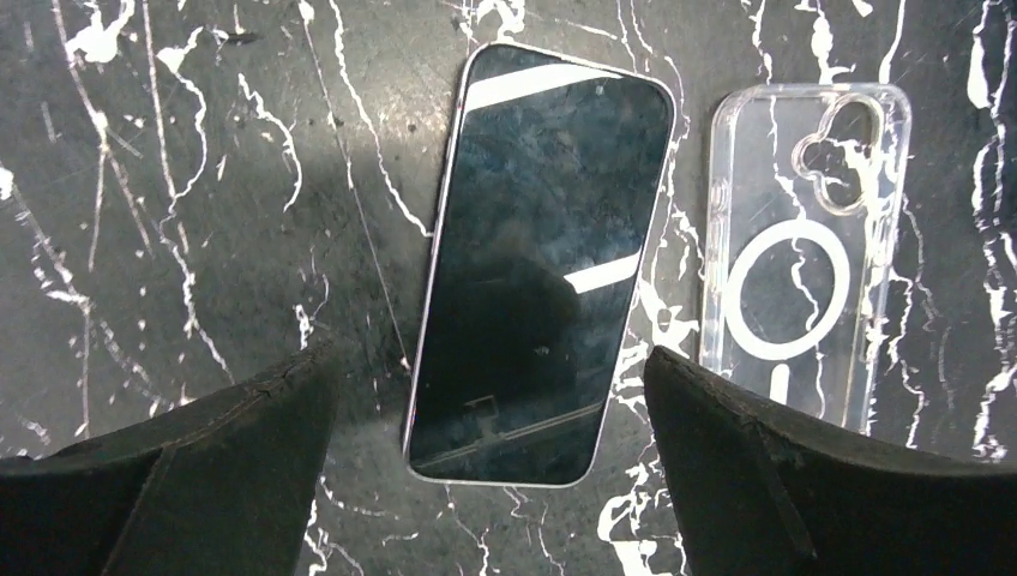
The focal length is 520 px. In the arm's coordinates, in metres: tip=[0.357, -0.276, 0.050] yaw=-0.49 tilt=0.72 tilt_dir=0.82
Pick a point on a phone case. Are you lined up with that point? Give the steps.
Phone case: at (802, 221)
Spot straight below the gripper: (472, 327)
Offset right in the picture: about 0.129 m
Offset up in the picture: about 0.036 m
Picture right, in the arm's axes = (cos(yaw), sin(yaw)) = (cos(-0.49), sin(-0.49)) = (0.882, -0.471)
Picture up, in the arm's axes = (-sin(yaw), cos(yaw)) = (0.471, 0.882)
Move = offset right * picture right + offset up * picture up = 0.129 * (0.882, -0.471) + 0.036 * (0.471, 0.882) = (0.131, -0.029) m
New position = tip + move = (0.357, -0.276) + (0.131, -0.029) = (0.488, -0.305) m
Distance to move = sqrt(0.131^2 + (-0.029)^2) = 0.134 m
Lined up (within 0.02 m)? 0.134 >= 0.02, so no
